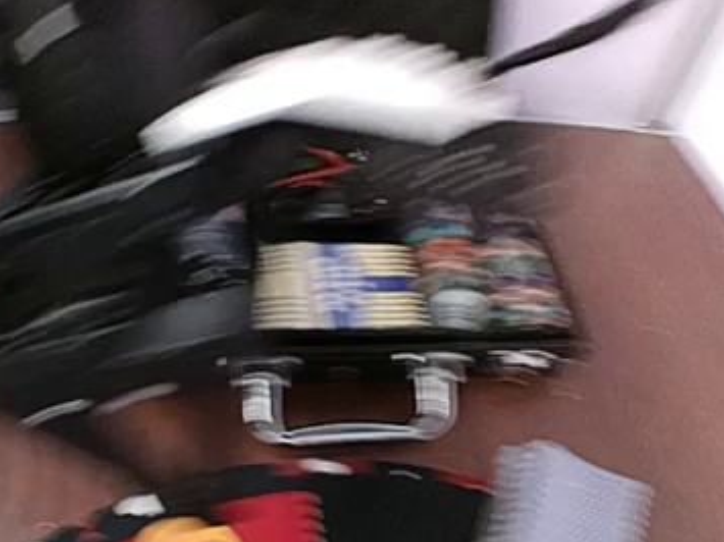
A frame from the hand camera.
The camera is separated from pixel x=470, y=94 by 16.7 cm.
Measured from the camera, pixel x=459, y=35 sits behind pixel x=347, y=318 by 12.6 cm.
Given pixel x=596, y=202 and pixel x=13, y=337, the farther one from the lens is pixel x=596, y=202.
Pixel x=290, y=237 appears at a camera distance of 42.3 cm.
